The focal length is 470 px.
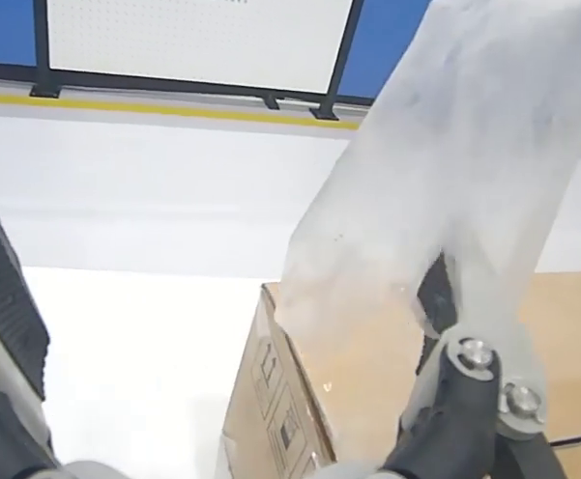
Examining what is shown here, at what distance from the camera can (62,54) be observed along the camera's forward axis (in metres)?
2.01

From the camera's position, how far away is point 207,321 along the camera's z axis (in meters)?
0.46

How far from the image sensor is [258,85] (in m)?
2.43

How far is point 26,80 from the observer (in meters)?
2.04

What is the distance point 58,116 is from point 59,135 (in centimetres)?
19.1

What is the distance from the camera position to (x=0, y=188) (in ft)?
4.86

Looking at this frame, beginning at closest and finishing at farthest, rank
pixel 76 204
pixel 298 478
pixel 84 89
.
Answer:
pixel 298 478 → pixel 76 204 → pixel 84 89

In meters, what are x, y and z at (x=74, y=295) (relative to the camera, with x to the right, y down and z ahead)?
(-0.211, 0.056, 0.436)

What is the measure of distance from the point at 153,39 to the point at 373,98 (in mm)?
1283

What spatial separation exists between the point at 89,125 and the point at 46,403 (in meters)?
1.88

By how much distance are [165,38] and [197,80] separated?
277 mm

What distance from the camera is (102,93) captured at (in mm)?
2252

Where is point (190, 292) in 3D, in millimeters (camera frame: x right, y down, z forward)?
(-102, 55, 480)

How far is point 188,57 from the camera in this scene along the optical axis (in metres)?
2.21

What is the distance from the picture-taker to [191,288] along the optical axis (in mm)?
484

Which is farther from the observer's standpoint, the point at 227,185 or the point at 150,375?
the point at 227,185

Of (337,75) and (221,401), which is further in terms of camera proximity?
(337,75)
